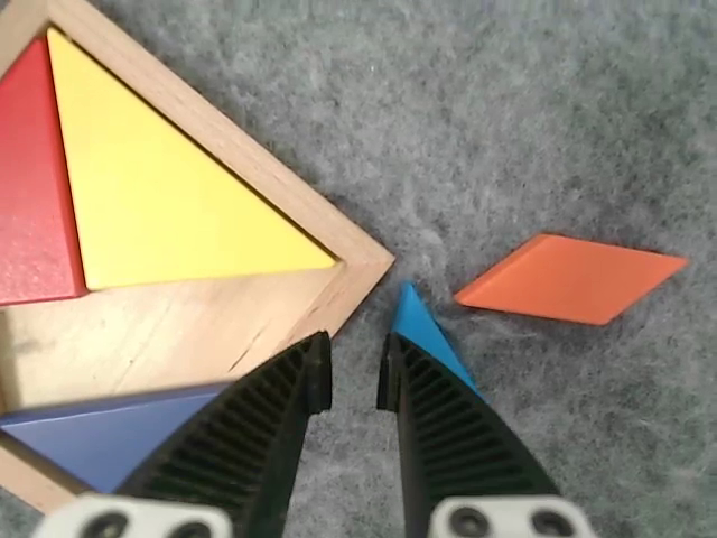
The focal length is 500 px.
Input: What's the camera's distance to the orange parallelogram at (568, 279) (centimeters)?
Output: 15 cm
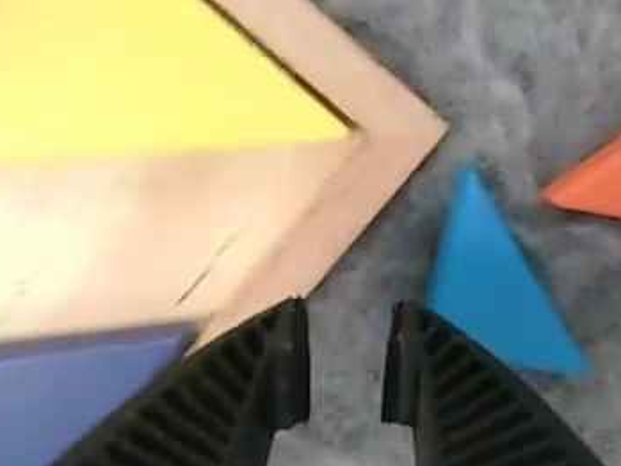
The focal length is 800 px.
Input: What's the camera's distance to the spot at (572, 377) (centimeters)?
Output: 16 cm
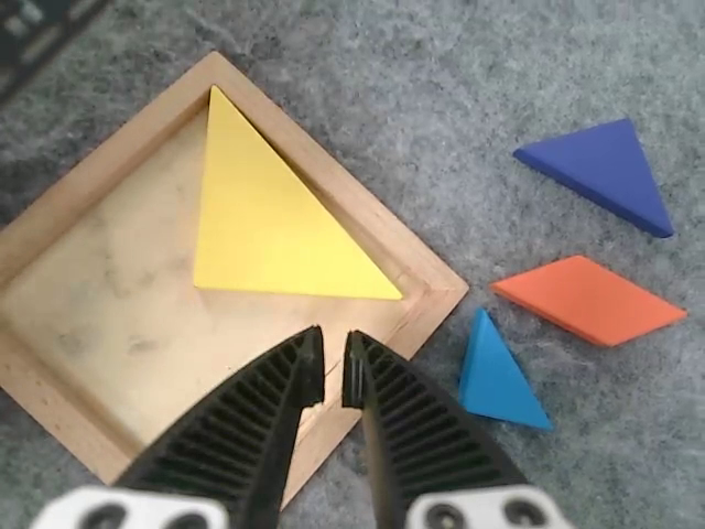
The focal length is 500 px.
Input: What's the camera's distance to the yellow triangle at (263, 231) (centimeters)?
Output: 16 cm
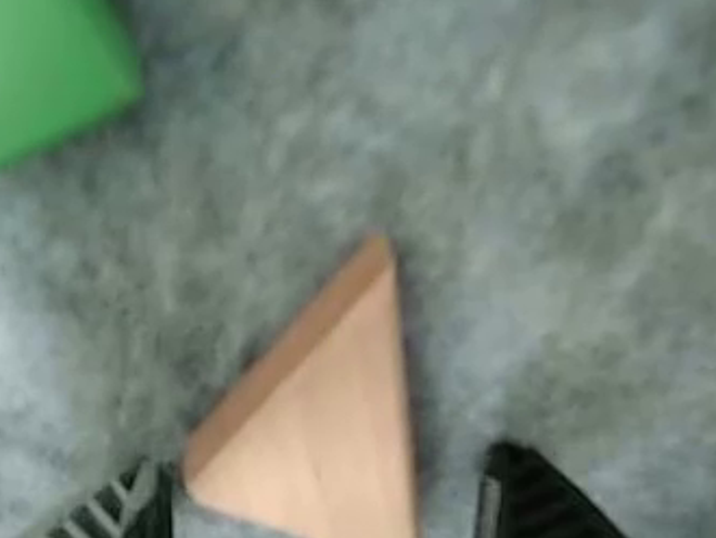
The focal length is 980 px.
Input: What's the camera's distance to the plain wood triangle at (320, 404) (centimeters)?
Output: 10 cm
